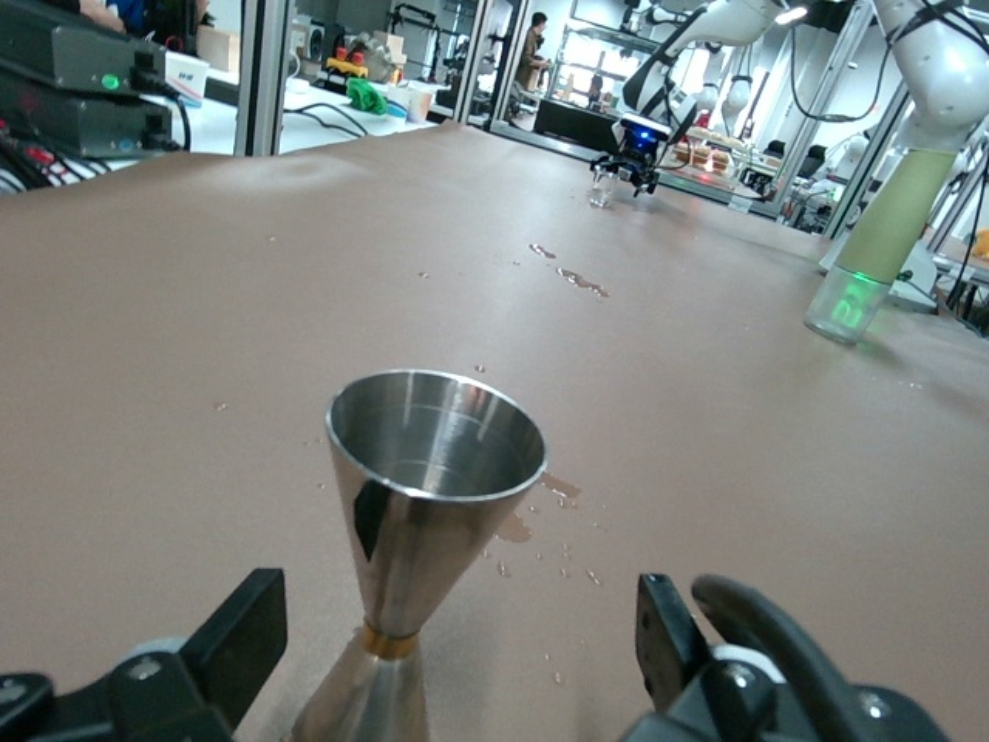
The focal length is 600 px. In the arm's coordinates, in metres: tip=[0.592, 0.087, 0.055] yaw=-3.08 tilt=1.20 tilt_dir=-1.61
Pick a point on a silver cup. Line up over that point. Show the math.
Silver cup: at (438, 455)
Going straight down, the gripper lands at: (461, 604)
Offset right in the image ≈ -0.016 m
Offset up in the image ≈ 0.005 m
Image right, in the arm's axes = (cos(yaw), sin(yaw)) = (cos(-3.08), sin(-3.08)) = (-0.998, -0.062)
Image up, in the arm's axes = (-sin(yaw), cos(yaw)) = (0.062, -0.998)
Move = offset right × image right + offset up × image up = -0.016 × (-0.998, -0.062) + 0.005 × (0.062, -0.998) = (0.016, -0.004) m
Target = tip + move = (0.592, 0.087) + (0.016, -0.004) = (0.608, 0.083) m
Distance to move = √(0.016² + (-0.004)²) = 0.016 m
Lined up before moving (within 0.02 m)? 0.016 < 0.02, so yes
